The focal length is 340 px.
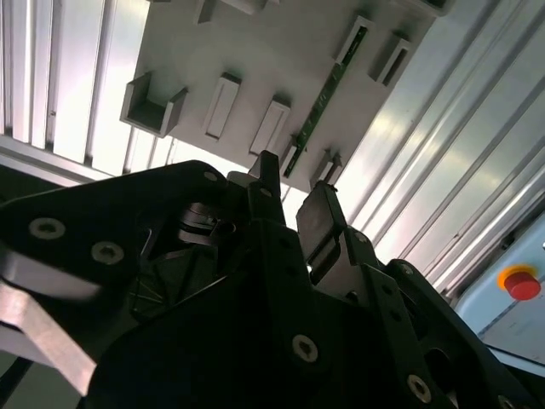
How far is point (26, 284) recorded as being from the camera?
0.214 ft

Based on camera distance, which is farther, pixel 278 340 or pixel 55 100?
pixel 55 100

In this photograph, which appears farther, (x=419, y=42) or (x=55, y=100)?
(x=55, y=100)

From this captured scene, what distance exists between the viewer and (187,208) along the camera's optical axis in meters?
0.10

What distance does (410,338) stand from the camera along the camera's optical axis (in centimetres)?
8.0

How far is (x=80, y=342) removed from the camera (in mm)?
62

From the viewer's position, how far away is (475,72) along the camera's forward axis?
0.28 m

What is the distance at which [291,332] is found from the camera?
6.7 centimetres

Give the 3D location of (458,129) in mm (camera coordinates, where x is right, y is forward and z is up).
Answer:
(173, 308, 66)

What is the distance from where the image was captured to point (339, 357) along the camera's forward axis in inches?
2.96

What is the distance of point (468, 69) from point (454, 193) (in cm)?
12.2

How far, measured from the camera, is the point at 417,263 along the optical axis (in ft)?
1.29

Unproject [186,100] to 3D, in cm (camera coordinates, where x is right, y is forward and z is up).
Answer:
(-7.5, 29.9, 9.0)

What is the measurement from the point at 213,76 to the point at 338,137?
123 millimetres

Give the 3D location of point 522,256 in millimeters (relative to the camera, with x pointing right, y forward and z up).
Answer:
(255, 339, -55)

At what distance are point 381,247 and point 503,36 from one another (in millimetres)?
227

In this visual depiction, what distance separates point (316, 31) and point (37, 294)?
264 millimetres

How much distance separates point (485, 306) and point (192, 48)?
40.6 centimetres

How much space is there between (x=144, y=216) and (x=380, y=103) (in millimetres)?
259

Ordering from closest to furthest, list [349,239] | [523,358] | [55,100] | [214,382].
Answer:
[214,382], [349,239], [55,100], [523,358]

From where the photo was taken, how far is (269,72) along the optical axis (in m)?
0.28

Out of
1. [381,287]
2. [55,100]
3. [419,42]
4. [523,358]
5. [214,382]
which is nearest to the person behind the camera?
[214,382]

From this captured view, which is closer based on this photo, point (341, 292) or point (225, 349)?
point (225, 349)
